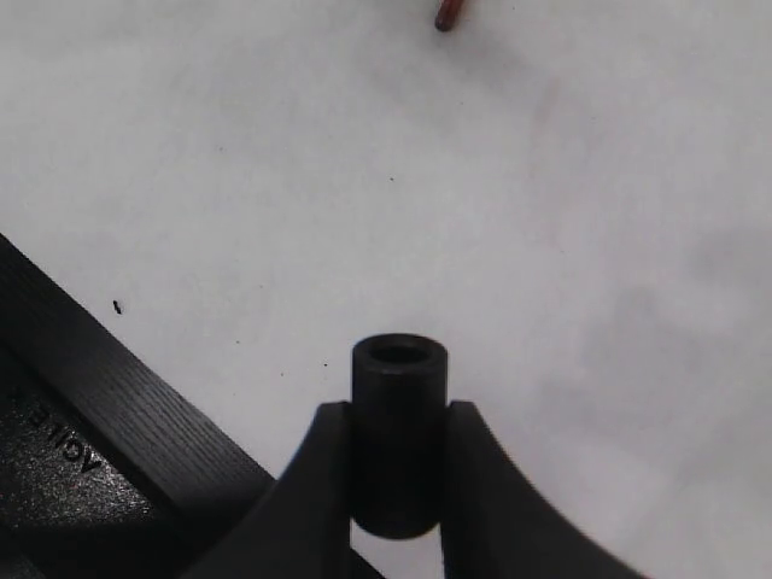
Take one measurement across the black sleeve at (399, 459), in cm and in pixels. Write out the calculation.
Real size ~ 3.8 cm
Endpoints: (399, 333), (399, 539)
Apparent size = 539 - 333 = 206 px
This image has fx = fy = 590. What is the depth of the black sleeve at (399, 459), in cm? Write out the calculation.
Depth = focal length * real size / apparent size = 590 * 3.8 / 206 = 10.9 cm
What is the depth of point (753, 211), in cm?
30.7
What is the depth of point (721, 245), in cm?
30.7
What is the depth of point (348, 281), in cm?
32.1
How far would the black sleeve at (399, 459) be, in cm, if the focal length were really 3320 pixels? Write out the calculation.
Depth = focal length * real size / apparent size = 3320 * 3.8 / 206 = 61.2 cm
